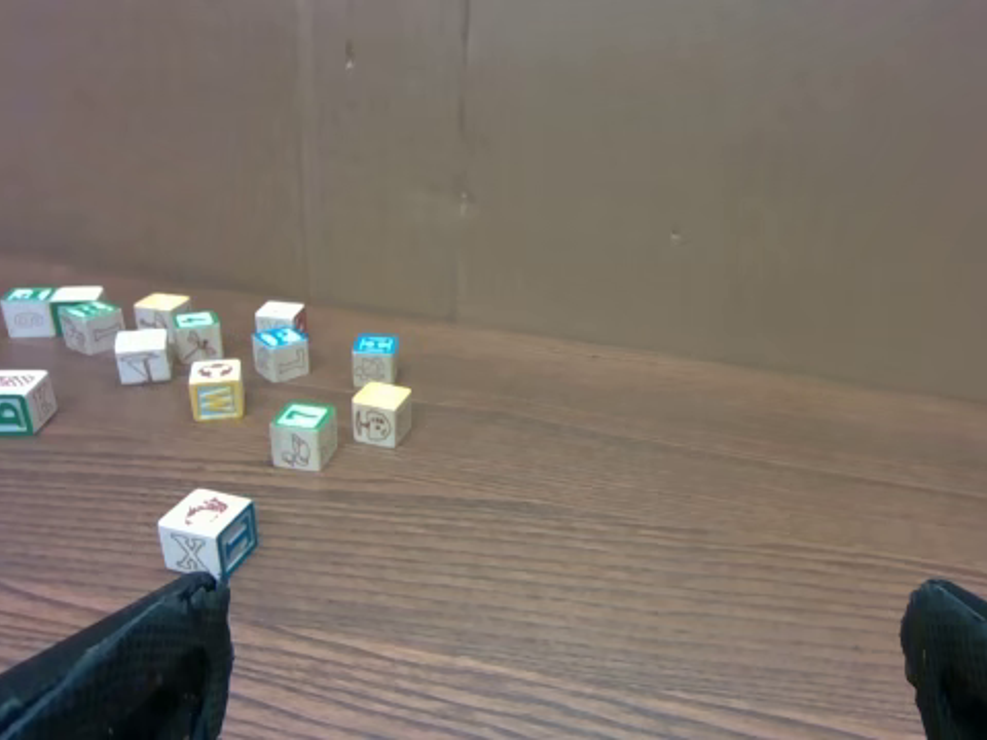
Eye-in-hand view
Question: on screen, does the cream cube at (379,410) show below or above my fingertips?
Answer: In the frame, the cream cube at (379,410) is above the fingertips.

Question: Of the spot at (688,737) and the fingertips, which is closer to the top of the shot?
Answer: The fingertips are closer to the top edge than the spot at (688,737).

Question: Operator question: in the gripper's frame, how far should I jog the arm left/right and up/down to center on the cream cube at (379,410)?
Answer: To line the gripper up with the cream cube at (379,410) in its own frame, it should move 13.7 cm to the left and 13.4 cm down.

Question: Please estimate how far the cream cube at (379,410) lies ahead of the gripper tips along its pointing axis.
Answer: Along where the gripper points, the separation between its tips and the cream cube at (379,410) is 31.1 cm.

